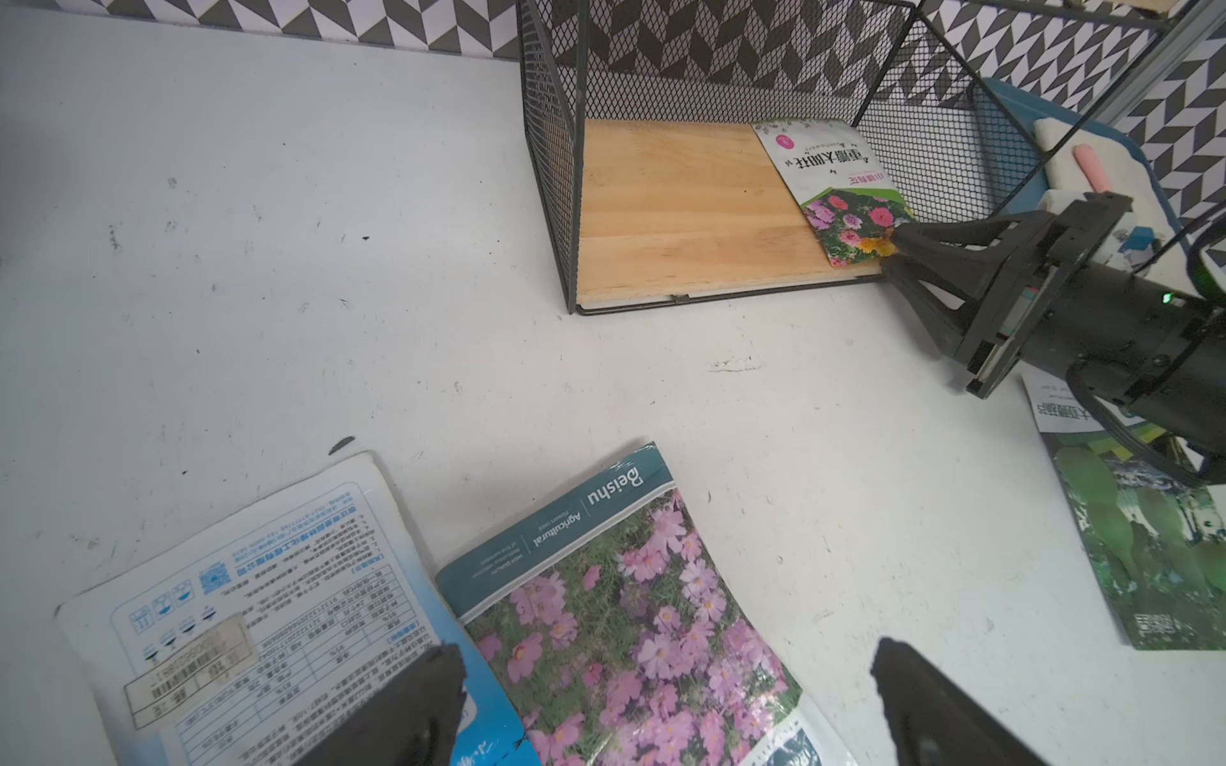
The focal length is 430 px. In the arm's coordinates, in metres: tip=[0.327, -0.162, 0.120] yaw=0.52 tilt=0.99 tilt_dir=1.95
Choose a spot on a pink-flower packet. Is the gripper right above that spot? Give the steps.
Pink-flower packet: at (631, 616)
Where the gripper would land: (595, 654)
Gap right in the picture ~ 0.014 m
Gap up in the picture ~ 0.013 m
Picture right, in the arm's axes = (cos(yaw), sin(yaw)) = (cos(0.52), sin(0.52)) = (0.868, 0.497)
Picture up, in the arm's axes = (-sin(yaw), cos(yaw)) = (-0.497, 0.868)
Move = gap right * picture right + gap up * picture up = 0.014 * (0.868, 0.497) + 0.013 * (-0.497, 0.868) = (0.006, 0.018) m
Target = tip + move = (0.327, -0.162) + (0.006, 0.018) = (0.333, -0.144) m
Length of the move = sqrt(0.006**2 + 0.018**2) = 0.019 m
Lined up (within 0.02 m)? 0.019 < 0.02, so yes
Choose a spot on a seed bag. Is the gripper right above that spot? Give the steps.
Seed bag: at (829, 186)
Where the gripper would land: (595, 654)
Gap right in the picture ~ 0.174 m
Gap up in the picture ~ 0.314 m
Picture right, in the arm's axes = (cos(yaw), sin(yaw)) = (cos(0.52), sin(0.52)) = (0.868, 0.497)
Picture up, in the arm's axes = (-sin(yaw), cos(yaw)) = (-0.497, 0.868)
Move = gap right * picture right + gap up * picture up = 0.174 * (0.868, 0.497) + 0.314 * (-0.497, 0.868) = (-0.005, 0.359) m
Target = tip + move = (0.327, -0.162) + (-0.005, 0.359) = (0.322, 0.197) m
Length of the move = sqrt((-0.005)**2 + 0.359**2) = 0.359 m
Lined up (within 0.02 m)? 0.359 >= 0.02, so no
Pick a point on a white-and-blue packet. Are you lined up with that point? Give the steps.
White-and-blue packet: at (265, 610)
Where the gripper would land: (595, 654)
Gap right in the picture ~ -0.127 m
Gap up in the picture ~ 0.013 m
Picture right, in the arm's axes = (cos(yaw), sin(yaw)) = (cos(0.52), sin(0.52)) = (0.868, 0.497)
Picture up, in the arm's axes = (-sin(yaw), cos(yaw)) = (-0.497, 0.868)
Move = gap right * picture right + gap up * picture up = -0.127 * (0.868, 0.497) + 0.013 * (-0.497, 0.868) = (-0.117, -0.052) m
Target = tip + move = (0.327, -0.162) + (-0.117, -0.052) = (0.210, -0.214) m
Length of the move = sqrt((-0.117)**2 + (-0.052)**2) = 0.128 m
Lined up (within 0.02 m)? 0.128 >= 0.02, so no
